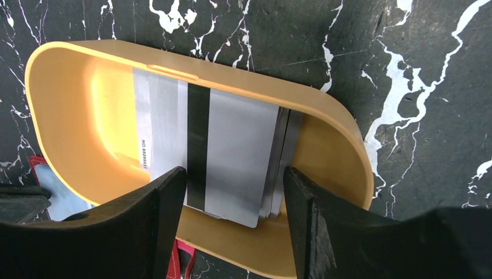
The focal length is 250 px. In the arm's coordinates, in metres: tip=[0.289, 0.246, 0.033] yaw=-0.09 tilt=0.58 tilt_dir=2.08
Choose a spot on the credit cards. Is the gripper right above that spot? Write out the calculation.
Credit cards: pixel (225, 157)
Going straight down, the gripper lands at: (233, 171)
Gap right in the image ≈ -0.001 m
Gap up in the image ≈ 0.013 m
Image right, in the arm's axes = (cos(yaw), sin(yaw)) = (cos(-0.09), sin(-0.09)) = (0.996, -0.090)
Image up, in the arm's axes = (-sin(yaw), cos(yaw)) = (0.090, 0.996)
Move = gap right × image right + gap up × image up = -0.001 × (0.996, -0.090) + 0.013 × (0.090, 0.996) = (0.000, 0.013) m
Target = tip + move = (0.289, 0.246) + (0.000, 0.013) = (0.289, 0.259) m
Distance to move = √(0.000² + 0.013²) = 0.013 m
Lined up (within 0.02 m)? 0.013 < 0.02, so yes
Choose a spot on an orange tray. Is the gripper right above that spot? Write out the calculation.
Orange tray: pixel (69, 115)
Going straight down, the gripper lands at: (233, 171)
Gap right in the image ≈ -0.116 m
Gap up in the image ≈ 0.026 m
Image right, in the arm's axes = (cos(yaw), sin(yaw)) = (cos(-0.09), sin(-0.09)) = (0.996, -0.090)
Image up, in the arm's axes = (-sin(yaw), cos(yaw)) = (0.090, 0.996)
Move = gap right × image right + gap up × image up = -0.116 × (0.996, -0.090) + 0.026 × (0.090, 0.996) = (-0.113, 0.036) m
Target = tip + move = (0.289, 0.246) + (-0.113, 0.036) = (0.176, 0.282) m
Distance to move = √((-0.113)² + 0.036²) = 0.119 m
Lined up (within 0.02 m)? 0.119 ≥ 0.02, so no
